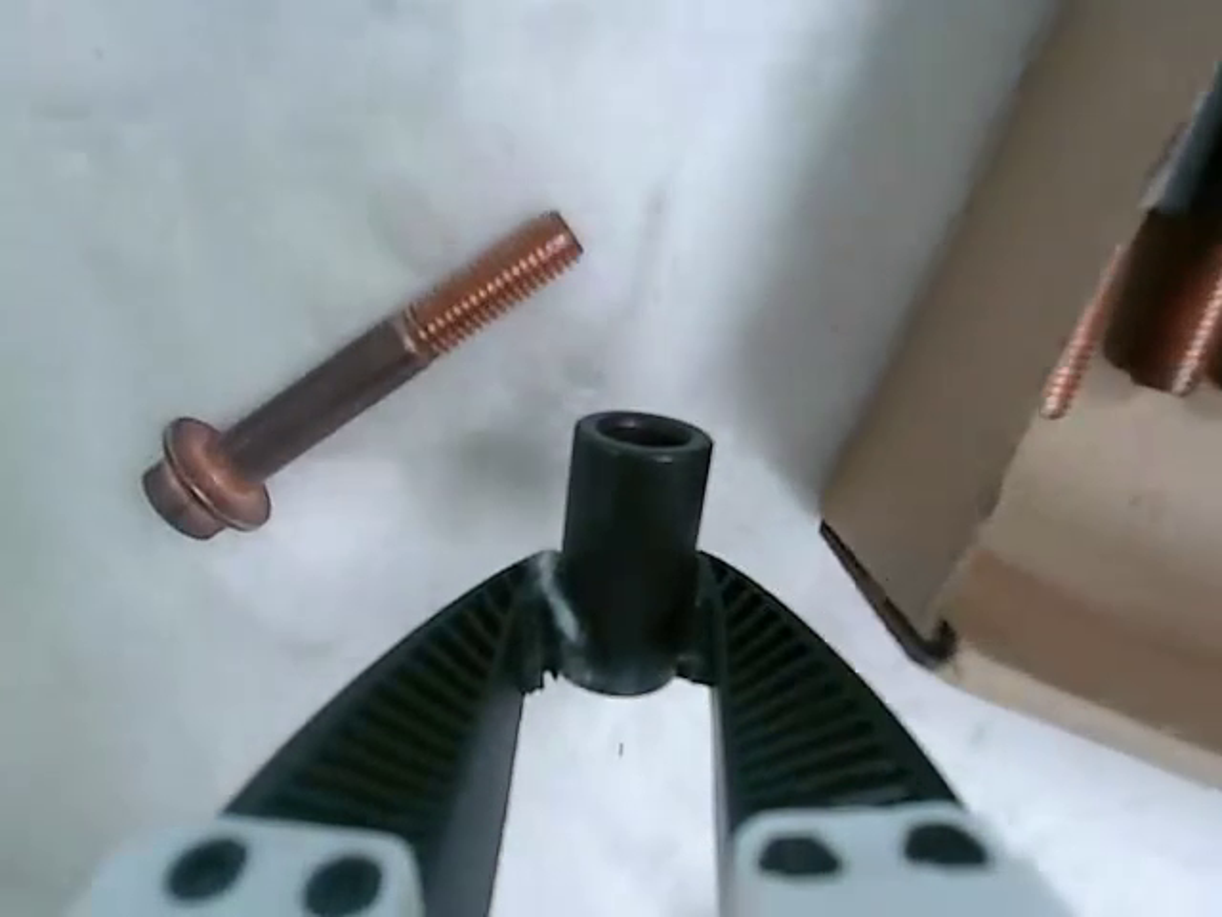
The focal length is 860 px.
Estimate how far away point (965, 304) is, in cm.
11.6
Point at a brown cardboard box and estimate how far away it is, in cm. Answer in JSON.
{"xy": [1037, 554], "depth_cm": 13.9}
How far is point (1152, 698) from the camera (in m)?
0.104
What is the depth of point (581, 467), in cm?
11.2
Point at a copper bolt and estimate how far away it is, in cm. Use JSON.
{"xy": [205, 488], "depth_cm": 12.6}
